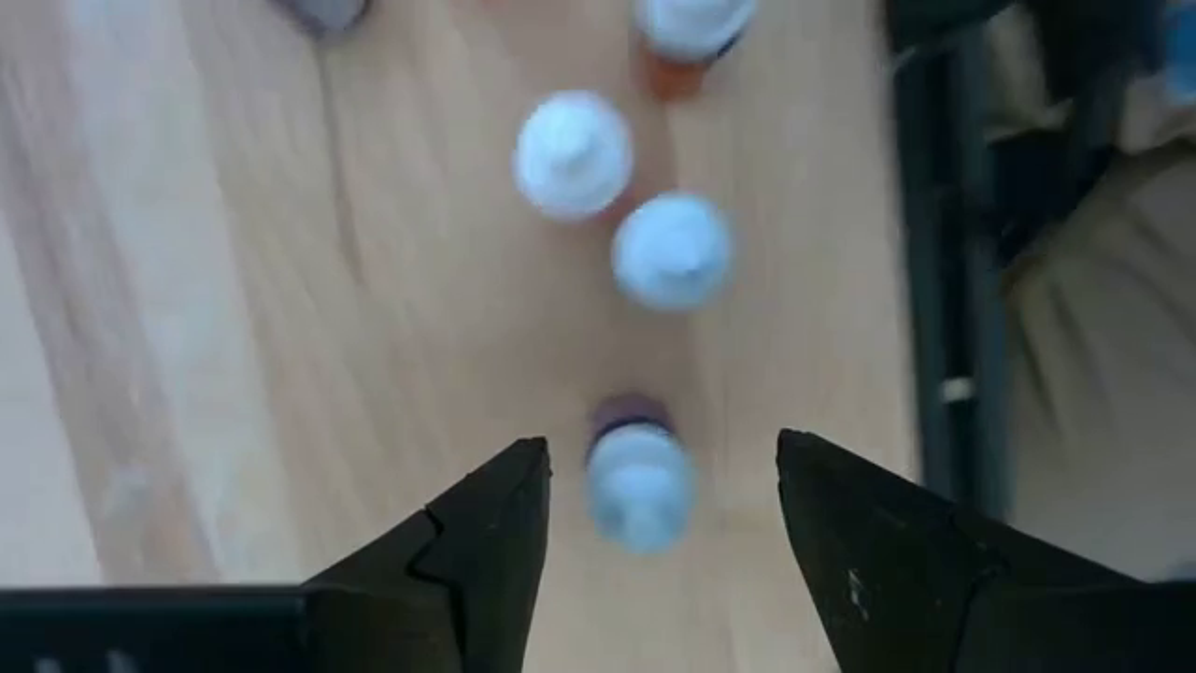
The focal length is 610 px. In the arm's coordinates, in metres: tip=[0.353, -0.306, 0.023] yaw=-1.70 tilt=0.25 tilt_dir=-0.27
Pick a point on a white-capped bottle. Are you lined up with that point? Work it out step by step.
White-capped bottle: at (638, 466)
Where the gripper would land: (658, 449)
Gap right in the image ≈ -0.005 m
Gap up in the image ≈ 0.002 m
Image right, in the arm's axes = (cos(yaw), sin(yaw)) = (cos(-1.70), sin(-1.70)) = (-0.129, -0.992)
Image up, in the arm's axes = (-sin(yaw), cos(yaw)) = (0.992, -0.129)
Move = gap right × image right + gap up × image up = -0.005 × (-0.129, -0.992) + 0.002 × (0.992, -0.129) = (0.003, 0.005) m
Goal = tip + move = (0.353, -0.306) + (0.003, 0.005) = (0.356, -0.301) m
Length of the move = √(0.003² + 0.005²) = 0.006 m
Lined up (within 0.02 m)? 0.006 < 0.02, so yes
